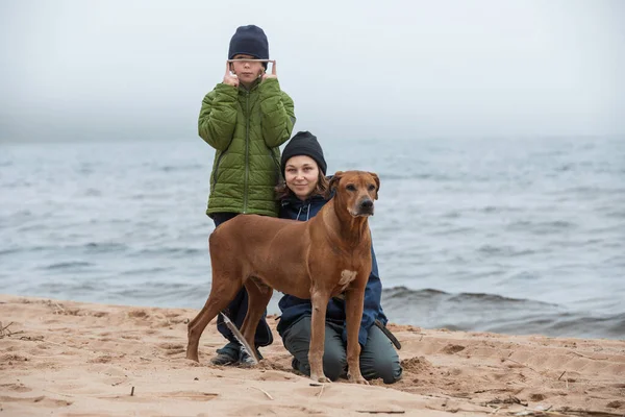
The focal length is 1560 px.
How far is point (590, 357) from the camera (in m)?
13.109
